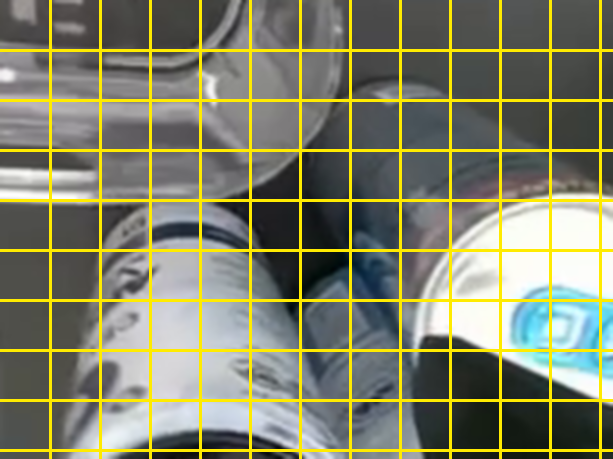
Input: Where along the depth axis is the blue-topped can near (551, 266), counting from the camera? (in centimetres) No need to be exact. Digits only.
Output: 18
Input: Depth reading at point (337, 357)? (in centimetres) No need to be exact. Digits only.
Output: 27
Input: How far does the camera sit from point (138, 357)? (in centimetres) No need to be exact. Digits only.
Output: 19
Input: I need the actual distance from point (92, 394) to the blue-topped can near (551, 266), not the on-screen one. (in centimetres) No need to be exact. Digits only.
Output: 9
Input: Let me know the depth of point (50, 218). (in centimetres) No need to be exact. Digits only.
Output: 30
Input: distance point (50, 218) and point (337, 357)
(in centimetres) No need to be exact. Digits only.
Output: 11
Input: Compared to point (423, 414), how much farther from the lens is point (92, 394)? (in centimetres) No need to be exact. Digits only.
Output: 7
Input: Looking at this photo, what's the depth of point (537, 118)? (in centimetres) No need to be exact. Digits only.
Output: 32
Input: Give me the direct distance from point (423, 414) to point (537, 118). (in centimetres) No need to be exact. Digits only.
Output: 22
